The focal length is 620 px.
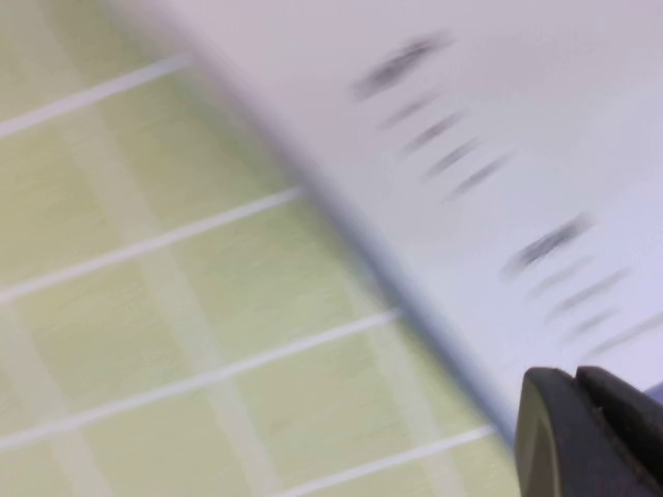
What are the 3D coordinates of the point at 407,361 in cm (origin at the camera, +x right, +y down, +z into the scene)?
(2.5, 3.3, 19.9)

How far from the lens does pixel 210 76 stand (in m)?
0.187

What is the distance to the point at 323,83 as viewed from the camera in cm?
18.5

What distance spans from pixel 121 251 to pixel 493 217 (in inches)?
4.55

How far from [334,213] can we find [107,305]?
0.079 metres

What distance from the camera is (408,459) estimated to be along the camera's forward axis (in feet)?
0.668

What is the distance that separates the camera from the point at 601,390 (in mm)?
99

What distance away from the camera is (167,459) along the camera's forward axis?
210 mm

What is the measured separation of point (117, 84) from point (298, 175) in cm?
6.1

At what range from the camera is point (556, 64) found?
0.181 metres

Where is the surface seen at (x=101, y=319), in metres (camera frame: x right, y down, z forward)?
(-0.073, 0.020, 0.203)

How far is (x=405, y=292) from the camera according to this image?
19.5 centimetres

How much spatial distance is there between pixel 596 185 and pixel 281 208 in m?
0.093

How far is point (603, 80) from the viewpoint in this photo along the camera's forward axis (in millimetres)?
180

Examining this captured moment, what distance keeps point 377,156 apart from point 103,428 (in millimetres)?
127

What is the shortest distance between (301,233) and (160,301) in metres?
0.051

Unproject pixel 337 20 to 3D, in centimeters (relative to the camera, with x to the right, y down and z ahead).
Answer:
(0.3, -6.8, 18.1)

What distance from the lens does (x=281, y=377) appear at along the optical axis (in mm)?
202
